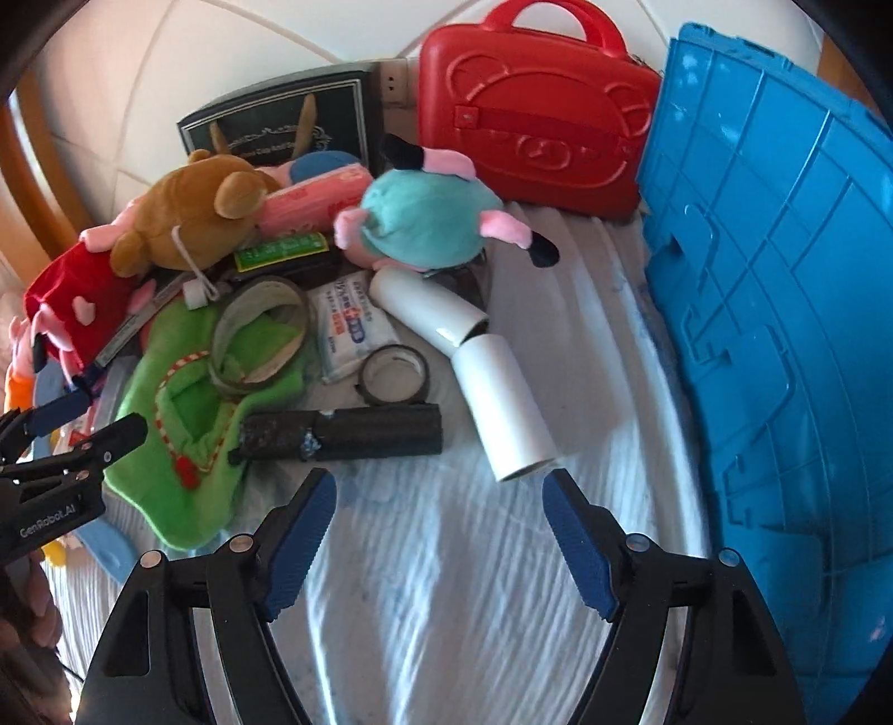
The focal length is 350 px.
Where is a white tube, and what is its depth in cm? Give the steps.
Pixel: (501, 412)
Edge pixels: (472, 417), (531, 393)
Span in pixels = √((531 − 472)² + (417 − 393)²) = 64 px
Real span ≈ 4.3 cm
Depth = focal length × real span ÷ span in pixels = 350 × 4.3 ÷ 64 = 23.5 cm
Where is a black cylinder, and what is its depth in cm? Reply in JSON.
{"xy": [340, 432], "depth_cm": 21.4}
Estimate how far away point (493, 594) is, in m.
0.189
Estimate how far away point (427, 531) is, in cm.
21.0
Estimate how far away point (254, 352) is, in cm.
25.3
